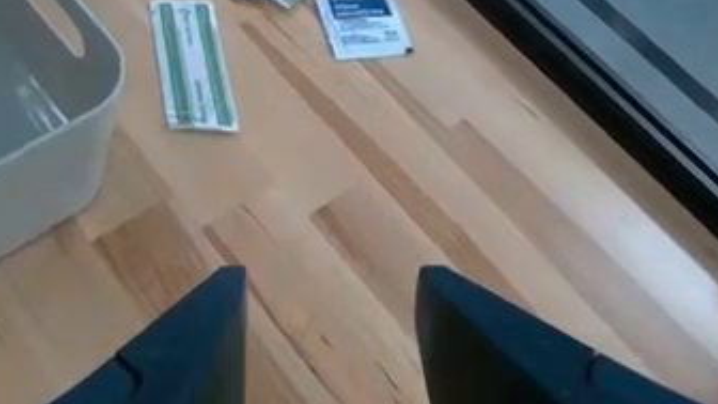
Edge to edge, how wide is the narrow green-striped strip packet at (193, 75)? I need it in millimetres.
It's about 35 mm across.

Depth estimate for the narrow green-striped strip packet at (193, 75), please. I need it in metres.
Depth: 0.360 m.

